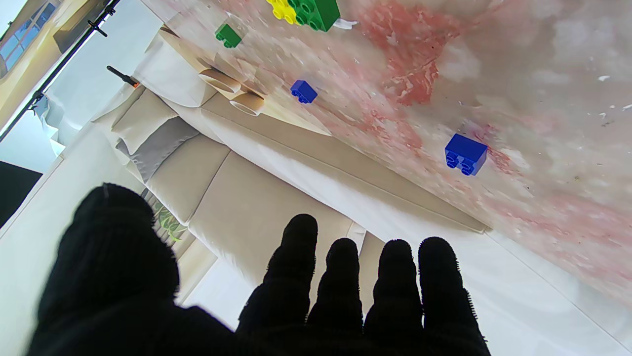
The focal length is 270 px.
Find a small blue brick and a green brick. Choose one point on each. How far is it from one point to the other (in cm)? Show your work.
Small blue brick: pixel (466, 152), depth ≈ 24.9 cm
Green brick: pixel (326, 16), depth ≈ 20.7 cm
Gap across the image ≈ 16.4 cm
Depth gap = 24.9 − 20.7 = 4.2 cm
Total distance = √(gap across the image² + depth gap²) = √(16.4² + 4.2²) = 16.9 cm
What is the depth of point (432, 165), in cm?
36.0
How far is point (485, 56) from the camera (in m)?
0.163
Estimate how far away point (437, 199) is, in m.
0.467
